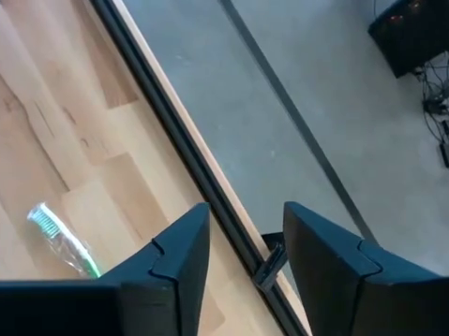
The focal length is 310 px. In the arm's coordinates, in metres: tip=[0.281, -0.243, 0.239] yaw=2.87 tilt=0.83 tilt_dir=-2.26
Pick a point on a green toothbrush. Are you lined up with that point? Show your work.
Green toothbrush: pixel (63, 243)
Going straight down, the gripper lands at: (138, 264)
Error right in the image ≈ -0.074 m
Error up in the image ≈ 0.018 m
Image right, in the arm's axes = (cos(yaw), sin(yaw)) = (cos(2.87), sin(2.87)) = (-0.963, 0.268)
Image up, in the arm's axes = (-sin(yaw), cos(yaw)) = (-0.268, -0.963)
Move = error right × image right + error up × image up = -0.074 × (-0.963, 0.268) + 0.018 × (-0.268, -0.963) = (0.066, -0.037) m
Goal = tip + move = (0.281, -0.243) + (0.066, -0.037) = (0.347, -0.280) m
Distance to move = √(0.066² + (-0.037)²) = 0.076 m
Lined up (within 0.02 m)? 0.076 ≥ 0.02, so no
